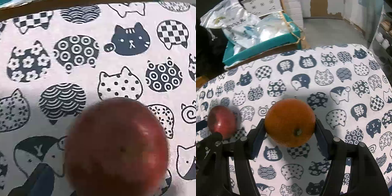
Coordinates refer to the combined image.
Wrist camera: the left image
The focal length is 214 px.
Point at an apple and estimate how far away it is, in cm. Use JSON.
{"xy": [116, 153], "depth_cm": 11.5}
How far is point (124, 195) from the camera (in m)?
0.116
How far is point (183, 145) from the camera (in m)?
0.192
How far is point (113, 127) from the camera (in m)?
0.119
